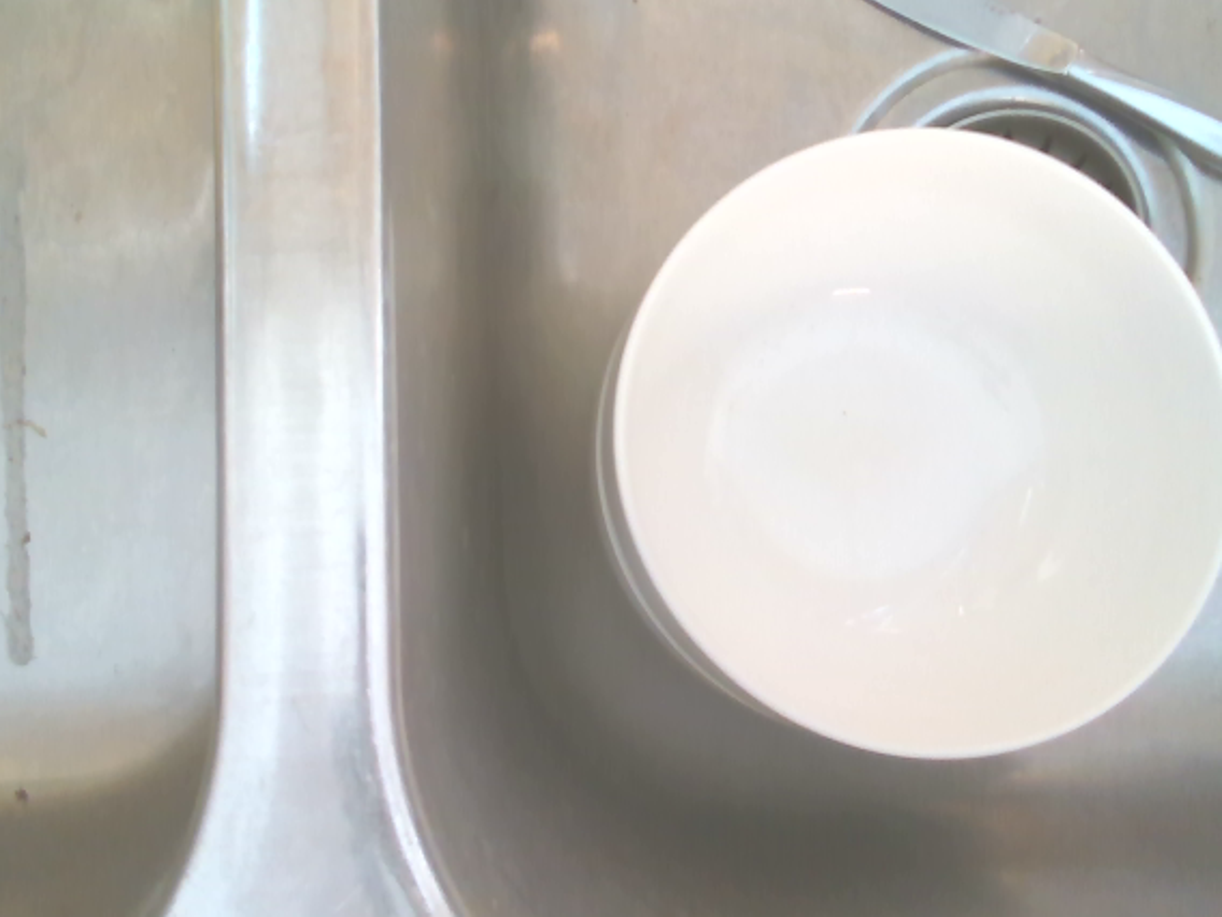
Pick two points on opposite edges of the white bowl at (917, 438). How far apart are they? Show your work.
Actual size: about 14.8 cm
Edge pixels: (916, 130), (916, 756)
Size in the image = 756 - 130 = 626 px
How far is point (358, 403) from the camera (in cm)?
21.6
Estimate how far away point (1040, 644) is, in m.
0.32
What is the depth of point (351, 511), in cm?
21.4
